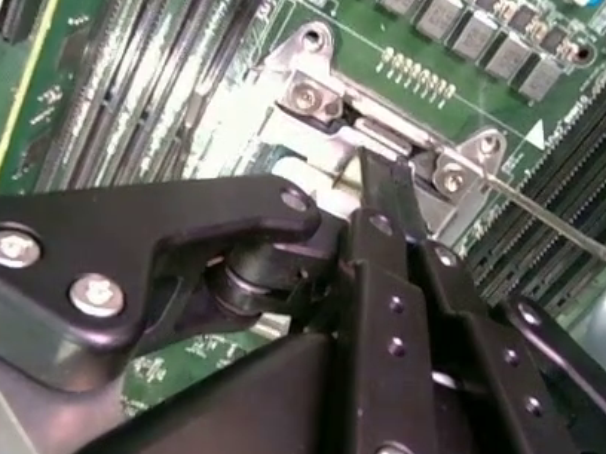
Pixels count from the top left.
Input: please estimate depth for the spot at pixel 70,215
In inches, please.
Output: Its depth is about 3.2 in.
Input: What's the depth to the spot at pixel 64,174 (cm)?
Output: About 16.7 cm.
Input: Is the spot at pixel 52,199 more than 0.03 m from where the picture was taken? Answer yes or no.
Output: yes
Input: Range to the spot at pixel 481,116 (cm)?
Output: It's about 15.6 cm away.
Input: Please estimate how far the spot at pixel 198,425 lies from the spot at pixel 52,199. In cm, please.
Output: Roughly 3.8 cm.
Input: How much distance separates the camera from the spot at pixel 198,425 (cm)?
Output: That's 6.5 cm.
